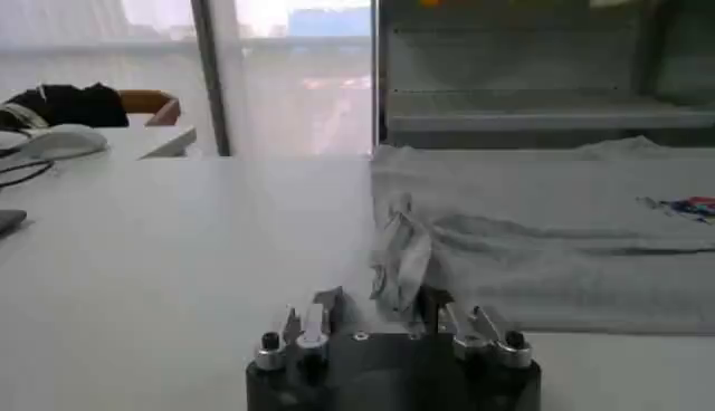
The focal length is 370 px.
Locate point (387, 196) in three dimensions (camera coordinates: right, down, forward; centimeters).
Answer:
(2.8, -1.4, 36.3)

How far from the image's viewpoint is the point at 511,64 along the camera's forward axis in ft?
4.226

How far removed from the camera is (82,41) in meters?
1.548

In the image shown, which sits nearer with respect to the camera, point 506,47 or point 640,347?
point 640,347

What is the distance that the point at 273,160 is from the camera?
0.483 metres

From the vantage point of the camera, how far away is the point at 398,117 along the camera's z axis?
3.301 ft

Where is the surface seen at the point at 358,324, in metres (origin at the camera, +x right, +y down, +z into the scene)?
(0.000, 0.064, 0.207)

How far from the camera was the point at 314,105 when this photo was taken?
62.52 inches

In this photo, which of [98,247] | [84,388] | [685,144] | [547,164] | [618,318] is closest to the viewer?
[84,388]

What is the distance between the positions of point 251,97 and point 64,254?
143.2 centimetres

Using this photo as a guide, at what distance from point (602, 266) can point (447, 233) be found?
0.107 m

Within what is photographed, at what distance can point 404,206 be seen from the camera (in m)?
0.331

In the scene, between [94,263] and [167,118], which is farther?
[167,118]

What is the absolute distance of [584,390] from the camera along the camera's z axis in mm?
166

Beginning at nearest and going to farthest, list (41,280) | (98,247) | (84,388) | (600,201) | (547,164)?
(84,388), (41,280), (98,247), (600,201), (547,164)

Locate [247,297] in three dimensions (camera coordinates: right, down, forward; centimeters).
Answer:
(-7.0, 5.5, 23.2)

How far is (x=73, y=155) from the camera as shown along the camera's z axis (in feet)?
1.728

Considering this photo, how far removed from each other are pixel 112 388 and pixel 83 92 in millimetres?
1604

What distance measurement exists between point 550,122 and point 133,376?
1.078 m

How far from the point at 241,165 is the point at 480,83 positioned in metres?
1.112

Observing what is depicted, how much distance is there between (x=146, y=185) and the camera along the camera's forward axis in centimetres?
41.3

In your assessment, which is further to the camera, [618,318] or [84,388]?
[618,318]

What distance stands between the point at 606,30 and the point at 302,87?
3.703 ft
